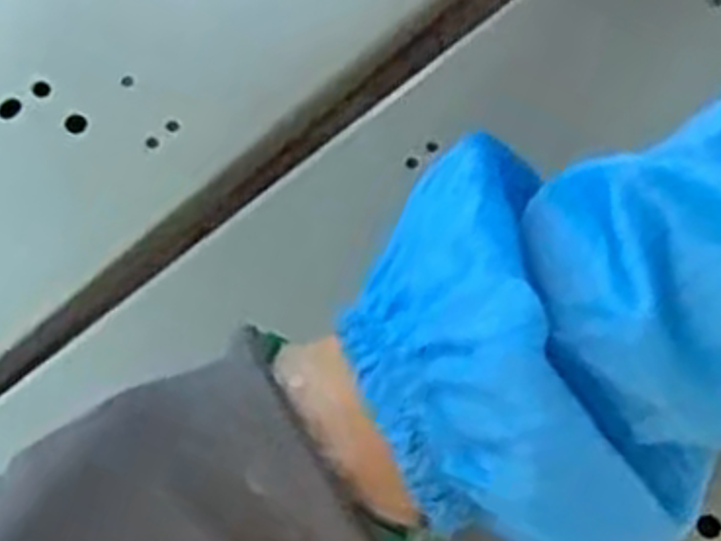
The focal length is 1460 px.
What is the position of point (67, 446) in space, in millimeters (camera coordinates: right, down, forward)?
(-68, 41, 334)

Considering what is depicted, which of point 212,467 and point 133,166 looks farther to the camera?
point 133,166

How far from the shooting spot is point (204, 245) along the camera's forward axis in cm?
42.7

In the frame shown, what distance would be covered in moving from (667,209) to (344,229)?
0.481ft

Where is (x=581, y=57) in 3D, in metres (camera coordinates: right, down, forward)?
(0.067, -0.064, 0.446)

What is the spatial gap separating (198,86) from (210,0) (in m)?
0.030

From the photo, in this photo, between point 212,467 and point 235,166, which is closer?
point 212,467

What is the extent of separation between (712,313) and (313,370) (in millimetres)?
88

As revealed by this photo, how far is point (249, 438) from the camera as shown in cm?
31.6

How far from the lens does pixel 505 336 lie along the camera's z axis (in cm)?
29.5

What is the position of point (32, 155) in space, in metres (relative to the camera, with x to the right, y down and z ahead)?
(-0.098, -0.034, 0.437)

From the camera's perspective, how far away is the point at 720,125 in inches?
12.06

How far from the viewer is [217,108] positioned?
1.454ft

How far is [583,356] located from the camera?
30.1 cm

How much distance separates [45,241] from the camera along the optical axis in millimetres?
426

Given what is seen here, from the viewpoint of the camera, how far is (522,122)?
43.4 cm

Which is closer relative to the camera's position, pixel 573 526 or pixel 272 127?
pixel 573 526

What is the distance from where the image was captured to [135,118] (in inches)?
17.42

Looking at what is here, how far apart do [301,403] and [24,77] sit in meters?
0.173

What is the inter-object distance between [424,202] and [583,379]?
0.059 m
